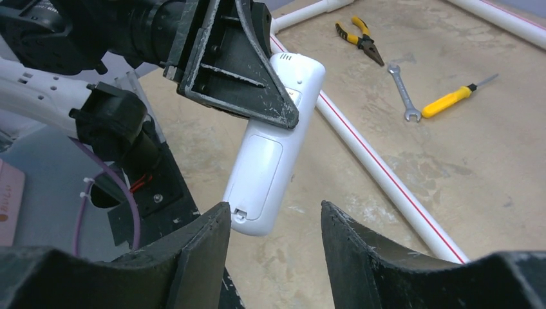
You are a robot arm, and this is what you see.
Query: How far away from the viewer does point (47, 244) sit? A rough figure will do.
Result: I'd say 42 cm.
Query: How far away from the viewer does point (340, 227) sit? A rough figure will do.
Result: I'd say 10 cm.
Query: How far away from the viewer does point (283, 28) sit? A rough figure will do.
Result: I'd say 62 cm.
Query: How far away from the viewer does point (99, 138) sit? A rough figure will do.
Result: I'd say 36 cm.
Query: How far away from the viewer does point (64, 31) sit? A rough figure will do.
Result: I'd say 23 cm.
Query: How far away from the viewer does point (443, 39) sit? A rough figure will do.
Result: I'd say 52 cm.
